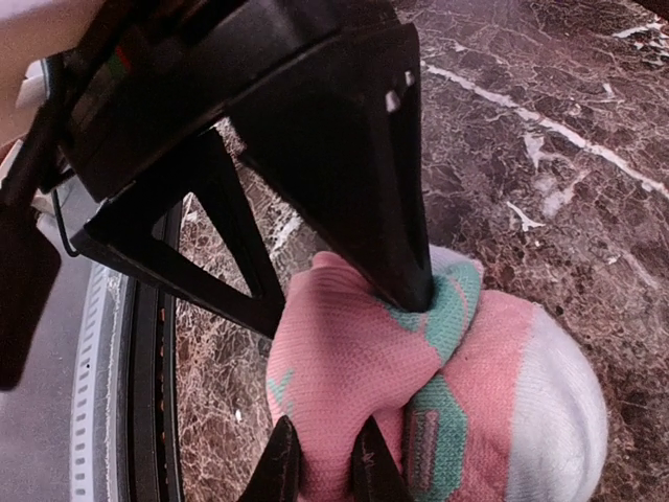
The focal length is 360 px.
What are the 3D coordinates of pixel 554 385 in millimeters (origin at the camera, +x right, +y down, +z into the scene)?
(58, 34, 74)

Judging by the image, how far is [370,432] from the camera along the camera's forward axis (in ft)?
0.263

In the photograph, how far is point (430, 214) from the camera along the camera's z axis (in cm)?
14.0

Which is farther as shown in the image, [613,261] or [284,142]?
[613,261]

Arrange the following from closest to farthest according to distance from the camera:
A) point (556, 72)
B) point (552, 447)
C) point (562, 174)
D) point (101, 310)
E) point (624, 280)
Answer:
point (552, 447) < point (624, 280) < point (562, 174) < point (556, 72) < point (101, 310)

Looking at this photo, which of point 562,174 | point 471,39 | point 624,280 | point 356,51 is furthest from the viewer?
point 471,39

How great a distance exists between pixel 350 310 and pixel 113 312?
0.212 metres

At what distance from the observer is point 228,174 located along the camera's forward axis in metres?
0.126

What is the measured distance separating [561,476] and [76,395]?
0.289 m

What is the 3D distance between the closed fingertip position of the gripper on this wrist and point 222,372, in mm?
79

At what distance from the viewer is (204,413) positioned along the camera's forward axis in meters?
0.149

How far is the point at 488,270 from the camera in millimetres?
117

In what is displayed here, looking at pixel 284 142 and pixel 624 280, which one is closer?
pixel 284 142

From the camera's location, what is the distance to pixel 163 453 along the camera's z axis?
15.4cm

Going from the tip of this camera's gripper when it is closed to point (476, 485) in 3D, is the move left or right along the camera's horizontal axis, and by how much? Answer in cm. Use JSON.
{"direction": "right", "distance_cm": 3.9}

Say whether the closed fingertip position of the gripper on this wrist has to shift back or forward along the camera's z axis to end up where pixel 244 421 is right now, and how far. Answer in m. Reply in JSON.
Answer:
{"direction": "forward", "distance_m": 0.043}

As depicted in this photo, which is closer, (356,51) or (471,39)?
(356,51)

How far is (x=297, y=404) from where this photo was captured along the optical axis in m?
0.079

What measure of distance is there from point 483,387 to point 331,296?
0.047m

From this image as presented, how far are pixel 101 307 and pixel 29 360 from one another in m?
0.186

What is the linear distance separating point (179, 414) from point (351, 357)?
121 mm

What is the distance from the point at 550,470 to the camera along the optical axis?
2.60 inches

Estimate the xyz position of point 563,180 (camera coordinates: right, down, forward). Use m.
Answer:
(0.093, -0.028, 0.116)

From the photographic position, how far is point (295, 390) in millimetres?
81

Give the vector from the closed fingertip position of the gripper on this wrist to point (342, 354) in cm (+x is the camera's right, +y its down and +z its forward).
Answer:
(0.4, -2.7, -0.9)

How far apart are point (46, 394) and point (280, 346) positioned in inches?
11.89

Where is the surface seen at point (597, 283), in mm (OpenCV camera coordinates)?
(89, 11, 94)
